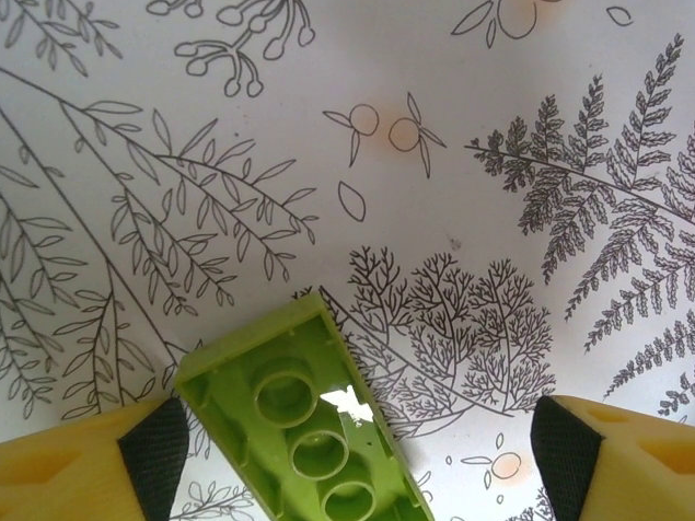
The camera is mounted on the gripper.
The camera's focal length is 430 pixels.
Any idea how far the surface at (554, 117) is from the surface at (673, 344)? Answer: approximately 7.7 centimetres
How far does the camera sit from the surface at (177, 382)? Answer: approximately 8.0 centimetres
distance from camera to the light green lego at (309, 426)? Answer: approximately 9.1 centimetres
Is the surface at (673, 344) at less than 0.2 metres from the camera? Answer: yes
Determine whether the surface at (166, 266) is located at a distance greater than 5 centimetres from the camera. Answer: yes
